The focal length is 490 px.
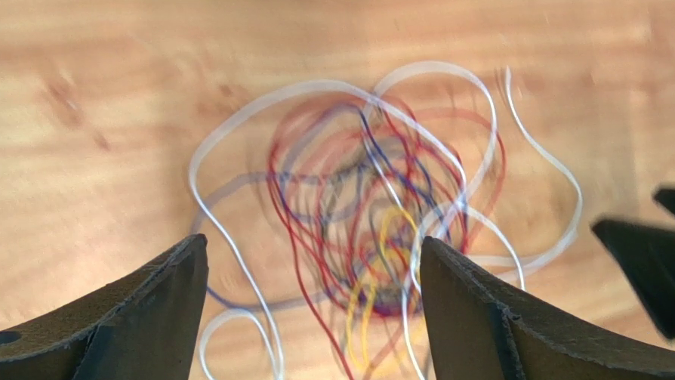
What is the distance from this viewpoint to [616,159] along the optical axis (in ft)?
1.308

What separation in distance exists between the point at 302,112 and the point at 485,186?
0.479 ft

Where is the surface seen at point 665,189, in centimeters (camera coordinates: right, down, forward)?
(23.2, -0.1, 35.5)

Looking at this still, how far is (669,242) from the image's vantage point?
28.1 centimetres

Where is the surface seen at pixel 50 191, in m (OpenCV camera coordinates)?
(-0.163, 0.001, 0.269)

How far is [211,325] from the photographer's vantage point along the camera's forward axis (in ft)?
0.995

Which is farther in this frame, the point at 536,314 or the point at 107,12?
the point at 107,12

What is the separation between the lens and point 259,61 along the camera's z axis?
303 mm

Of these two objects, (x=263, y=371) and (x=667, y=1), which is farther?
(x=667, y=1)

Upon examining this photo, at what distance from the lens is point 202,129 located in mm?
295

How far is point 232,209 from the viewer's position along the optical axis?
0.304 m

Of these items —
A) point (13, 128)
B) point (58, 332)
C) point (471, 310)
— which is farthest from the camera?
point (13, 128)

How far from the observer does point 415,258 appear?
346 millimetres

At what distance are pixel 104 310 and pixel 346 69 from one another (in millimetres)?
261

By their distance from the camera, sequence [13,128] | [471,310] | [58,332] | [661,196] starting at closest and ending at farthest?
[58,332]
[471,310]
[13,128]
[661,196]

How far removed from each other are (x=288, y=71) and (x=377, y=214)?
4.40 inches

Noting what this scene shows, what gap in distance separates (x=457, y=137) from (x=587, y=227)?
0.448 ft

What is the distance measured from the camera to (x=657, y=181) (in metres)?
0.414

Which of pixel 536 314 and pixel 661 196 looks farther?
pixel 661 196

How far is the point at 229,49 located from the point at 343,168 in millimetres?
104

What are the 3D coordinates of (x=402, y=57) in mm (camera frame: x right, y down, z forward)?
(43, -90, 334)

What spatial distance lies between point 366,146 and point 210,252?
122 mm

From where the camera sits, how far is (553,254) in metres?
0.385
